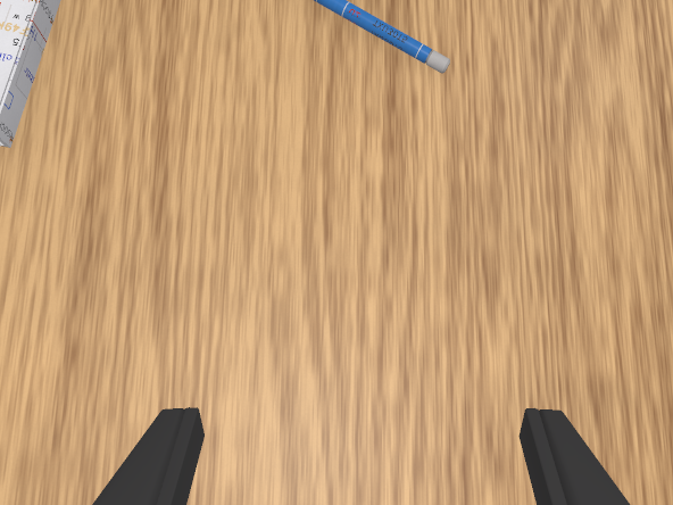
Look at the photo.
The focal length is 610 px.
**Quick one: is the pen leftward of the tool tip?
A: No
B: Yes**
A

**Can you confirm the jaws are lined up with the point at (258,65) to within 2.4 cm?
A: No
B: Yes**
A

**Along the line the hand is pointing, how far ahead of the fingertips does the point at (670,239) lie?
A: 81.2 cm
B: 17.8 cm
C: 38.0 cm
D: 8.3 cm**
B

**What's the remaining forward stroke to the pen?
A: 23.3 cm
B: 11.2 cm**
A

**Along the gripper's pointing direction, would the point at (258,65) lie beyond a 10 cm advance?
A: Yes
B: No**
A

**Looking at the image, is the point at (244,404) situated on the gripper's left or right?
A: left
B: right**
A

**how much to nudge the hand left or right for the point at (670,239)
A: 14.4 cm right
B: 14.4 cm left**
A

